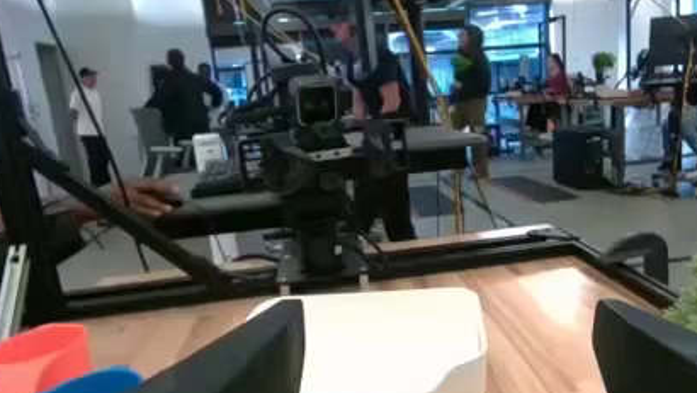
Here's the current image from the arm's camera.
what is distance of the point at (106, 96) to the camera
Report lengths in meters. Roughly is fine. 4.94
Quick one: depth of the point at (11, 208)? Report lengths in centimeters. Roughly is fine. 72
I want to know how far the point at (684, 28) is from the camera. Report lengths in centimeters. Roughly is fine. 388
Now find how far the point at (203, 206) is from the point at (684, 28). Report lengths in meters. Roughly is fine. 4.12
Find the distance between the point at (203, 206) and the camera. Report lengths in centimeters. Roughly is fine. 110
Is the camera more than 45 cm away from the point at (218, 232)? Yes
